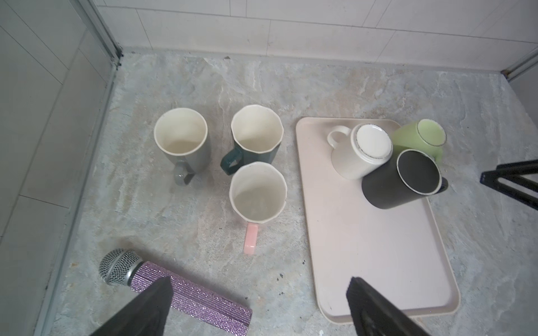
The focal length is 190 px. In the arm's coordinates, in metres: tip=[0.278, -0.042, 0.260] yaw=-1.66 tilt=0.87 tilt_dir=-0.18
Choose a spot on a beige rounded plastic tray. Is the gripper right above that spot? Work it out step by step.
Beige rounded plastic tray: at (384, 246)
Going straight down, the gripper lands at: (242, 271)
Gap right in the image ~ 0.275 m
Gap up in the image ~ 0.038 m
Image right, in the arm's axes = (cos(yaw), sin(yaw)) = (cos(-1.66), sin(-1.66)) = (-0.089, -0.996)
Image up, in the arm's axes = (-sin(yaw), cos(yaw)) = (0.996, -0.089)
Move = gap right * image right + gap up * image up = 0.275 * (-0.089, -0.996) + 0.038 * (0.996, -0.089) = (0.013, -0.277) m
New position = tip + move = (0.278, -0.042) + (0.013, -0.277) = (0.291, -0.319) m
Length of the move = sqrt(0.013**2 + (-0.277)**2) = 0.277 m
Lined up (within 0.02 m)? 0.277 >= 0.02, so no
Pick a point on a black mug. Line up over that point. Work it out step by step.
Black mug: at (408, 179)
Going straight down, the gripper lands at: (242, 271)
Gap right in the image ~ 0.267 m
Gap up in the image ~ 0.129 m
Image right, in the arm's axes = (cos(yaw), sin(yaw)) = (cos(-1.66), sin(-1.66)) = (-0.089, -0.996)
Image up, in the arm's axes = (-sin(yaw), cos(yaw)) = (0.996, -0.089)
Move = gap right * image right + gap up * image up = 0.267 * (-0.089, -0.996) + 0.129 * (0.996, -0.089) = (0.105, -0.277) m
New position = tip + move = (0.278, -0.042) + (0.105, -0.277) = (0.383, -0.319) m
Length of the move = sqrt(0.105**2 + (-0.277)**2) = 0.296 m
Lined up before moving (within 0.02 m)? 0.296 >= 0.02, so no
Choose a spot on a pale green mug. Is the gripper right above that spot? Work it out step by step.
Pale green mug: at (423, 135)
Going straight down, the gripper lands at: (242, 271)
Gap right in the image ~ 0.311 m
Gap up in the image ~ 0.204 m
Image right, in the arm's axes = (cos(yaw), sin(yaw)) = (cos(-1.66), sin(-1.66)) = (-0.089, -0.996)
Image up, in the arm's axes = (-sin(yaw), cos(yaw)) = (0.996, -0.089)
Move = gap right * image right + gap up * image up = 0.311 * (-0.089, -0.996) + 0.204 * (0.996, -0.089) = (0.176, -0.328) m
New position = tip + move = (0.278, -0.042) + (0.176, -0.328) = (0.454, -0.370) m
Length of the move = sqrt(0.176**2 + (-0.328)**2) = 0.372 m
Lined up (within 0.02 m)? 0.372 >= 0.02, so no
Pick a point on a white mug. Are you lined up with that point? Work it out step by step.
White mug: at (363, 151)
Going straight down, the gripper lands at: (242, 271)
Gap right in the image ~ 0.208 m
Gap up in the image ~ 0.183 m
Image right, in the arm's axes = (cos(yaw), sin(yaw)) = (cos(-1.66), sin(-1.66)) = (-0.089, -0.996)
Image up, in the arm's axes = (-sin(yaw), cos(yaw)) = (0.996, -0.089)
Move = gap right * image right + gap up * image up = 0.208 * (-0.089, -0.996) + 0.183 * (0.996, -0.089) = (0.164, -0.223) m
New position = tip + move = (0.278, -0.042) + (0.164, -0.223) = (0.442, -0.265) m
Length of the move = sqrt(0.164**2 + (-0.223)**2) = 0.277 m
Lined up (within 0.02 m)? 0.277 >= 0.02, so no
